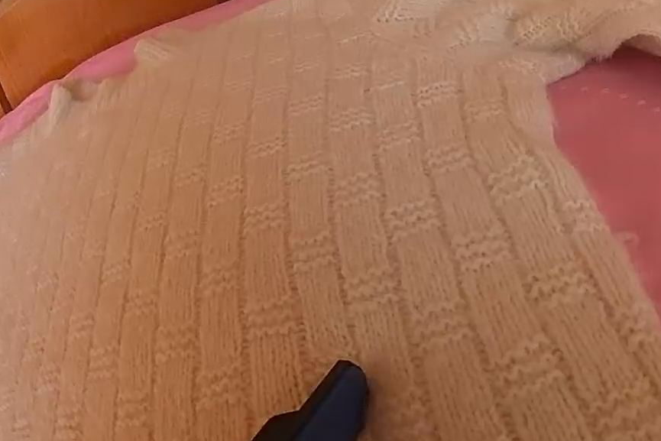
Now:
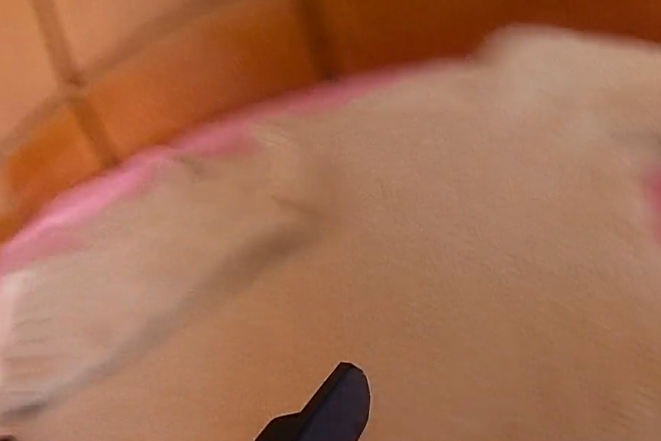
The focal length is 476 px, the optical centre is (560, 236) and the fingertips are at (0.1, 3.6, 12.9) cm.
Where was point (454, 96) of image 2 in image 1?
[347, 2]
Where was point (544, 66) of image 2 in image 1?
out of view
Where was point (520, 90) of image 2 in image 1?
out of view
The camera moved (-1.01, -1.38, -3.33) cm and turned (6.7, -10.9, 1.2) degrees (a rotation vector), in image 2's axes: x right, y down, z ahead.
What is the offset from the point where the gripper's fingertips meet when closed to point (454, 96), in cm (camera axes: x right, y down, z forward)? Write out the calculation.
Match in image 1: (347, 2)
Lens distortion: too large to triangulate
Depth ≈ 32.8 cm
Right of the camera ≈ -7.7 cm
Down from the camera ≈ -10.1 cm
Offset = (right, down, depth) − fingertips = (-7.7, -10.1, 32.8) − (0.1, 3.6, 12.9) = (-7.8, -13.7, 19.9) cm
Would the fingertips close on that exact spot? no
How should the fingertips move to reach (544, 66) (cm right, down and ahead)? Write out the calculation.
Match in image 1: out of view, so can't triangulate
Depth ≈ 31.4 cm
Right of the camera ≈ -1.1 cm
Down from the camera ≈ -11.8 cm
Offset = (right, down, depth) − fingertips = (-1.1, -11.8, 31.4) − (0.1, 3.6, 12.9) = (-1.2, -15.4, 18.5) cm
Would the fingertips close on that exact spot? no
